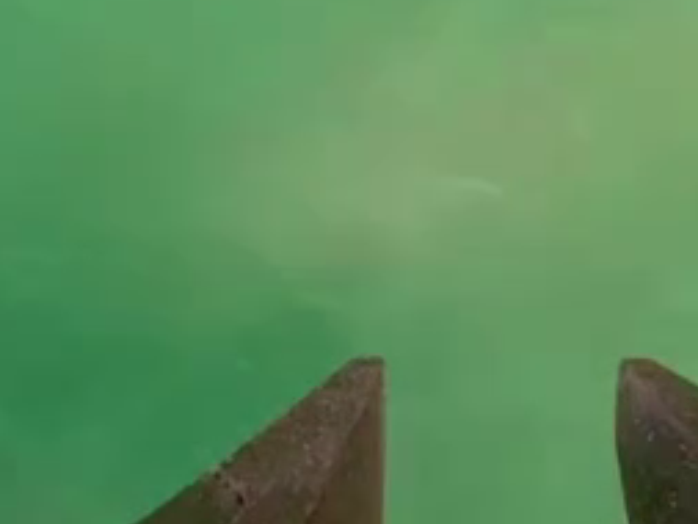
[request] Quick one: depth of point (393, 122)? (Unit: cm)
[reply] 16.1 cm.
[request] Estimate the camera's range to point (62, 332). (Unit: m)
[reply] Its depth is about 0.146 m.
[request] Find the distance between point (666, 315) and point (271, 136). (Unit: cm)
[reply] That's roughly 8.8 cm.
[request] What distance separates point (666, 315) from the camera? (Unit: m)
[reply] That's 0.179 m.
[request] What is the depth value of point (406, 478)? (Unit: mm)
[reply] That's 164 mm.
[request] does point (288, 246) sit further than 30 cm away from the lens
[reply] no
